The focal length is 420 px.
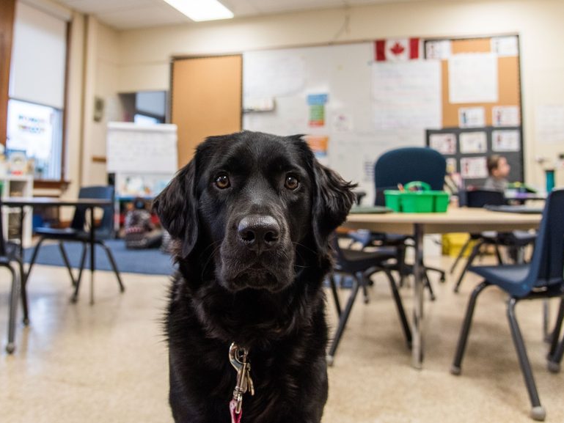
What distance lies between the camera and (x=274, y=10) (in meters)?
6.26

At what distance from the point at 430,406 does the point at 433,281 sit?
2.49m

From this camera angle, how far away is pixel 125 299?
2.88 m

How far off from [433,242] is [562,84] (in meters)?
2.56

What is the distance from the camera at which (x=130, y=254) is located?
4936mm

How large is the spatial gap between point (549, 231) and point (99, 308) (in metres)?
2.44

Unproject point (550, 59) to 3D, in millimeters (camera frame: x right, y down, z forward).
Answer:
(3424, -1960, 5707)

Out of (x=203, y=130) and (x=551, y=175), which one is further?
(x=203, y=130)

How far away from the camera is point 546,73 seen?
5.69 meters

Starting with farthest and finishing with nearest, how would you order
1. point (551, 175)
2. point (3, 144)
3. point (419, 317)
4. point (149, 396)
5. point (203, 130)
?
point (203, 130) → point (3, 144) → point (551, 175) → point (419, 317) → point (149, 396)

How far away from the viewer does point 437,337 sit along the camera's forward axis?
2.33 meters

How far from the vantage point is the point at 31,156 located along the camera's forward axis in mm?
5766

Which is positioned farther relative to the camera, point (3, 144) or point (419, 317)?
point (3, 144)

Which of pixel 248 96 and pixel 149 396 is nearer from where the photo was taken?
pixel 149 396

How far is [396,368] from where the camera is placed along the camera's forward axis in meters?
1.89

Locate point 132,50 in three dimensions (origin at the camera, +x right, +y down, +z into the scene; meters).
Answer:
(-2.56, -2.76, 6.96)

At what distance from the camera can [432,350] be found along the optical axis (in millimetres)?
2129

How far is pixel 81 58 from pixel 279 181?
6771 mm

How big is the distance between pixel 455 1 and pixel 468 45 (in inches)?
24.9

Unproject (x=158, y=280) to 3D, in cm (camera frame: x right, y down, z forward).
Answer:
(-109, 61, 361)

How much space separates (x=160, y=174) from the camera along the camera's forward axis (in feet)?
20.7

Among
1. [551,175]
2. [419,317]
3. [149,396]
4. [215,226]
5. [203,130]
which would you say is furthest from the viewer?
[203,130]

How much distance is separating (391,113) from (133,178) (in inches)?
152
